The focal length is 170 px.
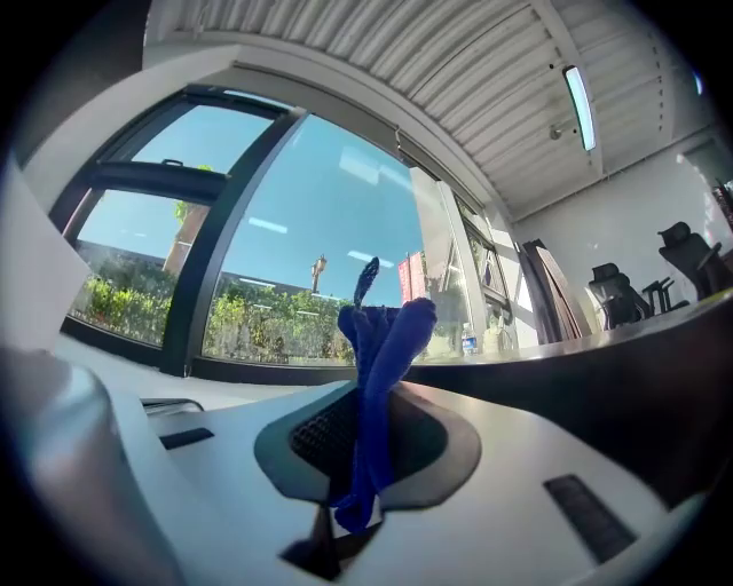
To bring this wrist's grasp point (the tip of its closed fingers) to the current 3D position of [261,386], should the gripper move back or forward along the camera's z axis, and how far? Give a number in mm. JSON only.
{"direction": "forward", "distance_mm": 297}

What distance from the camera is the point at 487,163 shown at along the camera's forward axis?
1.852 metres

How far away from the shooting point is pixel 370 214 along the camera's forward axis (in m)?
1.100

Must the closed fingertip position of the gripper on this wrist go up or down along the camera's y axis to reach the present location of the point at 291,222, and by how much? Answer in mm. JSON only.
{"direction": "up", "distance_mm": 402}

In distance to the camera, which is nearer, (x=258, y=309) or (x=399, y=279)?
(x=258, y=309)

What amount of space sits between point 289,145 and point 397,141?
1.033 metres

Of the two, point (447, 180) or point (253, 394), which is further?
point (447, 180)

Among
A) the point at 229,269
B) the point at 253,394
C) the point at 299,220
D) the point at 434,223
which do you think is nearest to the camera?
the point at 253,394

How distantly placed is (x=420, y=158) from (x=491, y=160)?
1.379m

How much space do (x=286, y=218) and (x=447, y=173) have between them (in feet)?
6.759

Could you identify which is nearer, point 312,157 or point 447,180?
point 312,157

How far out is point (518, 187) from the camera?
2084mm

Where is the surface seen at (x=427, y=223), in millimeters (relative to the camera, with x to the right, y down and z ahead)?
(529, -660, 1491)

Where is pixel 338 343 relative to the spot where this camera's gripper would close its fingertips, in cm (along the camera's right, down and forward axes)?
(-13.6, 16.6, 64.6)

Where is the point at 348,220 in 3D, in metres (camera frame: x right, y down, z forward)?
(-0.129, -0.445, 0.977)

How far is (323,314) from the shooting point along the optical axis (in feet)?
2.457

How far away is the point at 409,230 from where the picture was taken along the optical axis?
4.225 ft

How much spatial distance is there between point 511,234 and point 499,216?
0.987 feet

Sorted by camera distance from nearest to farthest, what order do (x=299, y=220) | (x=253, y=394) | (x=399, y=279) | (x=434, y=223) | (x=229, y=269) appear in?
(x=253, y=394) < (x=229, y=269) < (x=299, y=220) < (x=399, y=279) < (x=434, y=223)

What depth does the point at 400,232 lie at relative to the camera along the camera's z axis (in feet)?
4.005

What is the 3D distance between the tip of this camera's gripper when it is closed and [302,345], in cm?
63.8

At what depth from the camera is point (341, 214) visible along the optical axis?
95.8cm

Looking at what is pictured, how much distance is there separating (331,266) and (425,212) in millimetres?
1195

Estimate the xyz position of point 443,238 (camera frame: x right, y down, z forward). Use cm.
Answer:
(71.9, -55.5, 158.1)

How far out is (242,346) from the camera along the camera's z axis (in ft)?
1.730

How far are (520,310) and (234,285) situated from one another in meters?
2.567

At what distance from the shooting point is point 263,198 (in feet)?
2.232
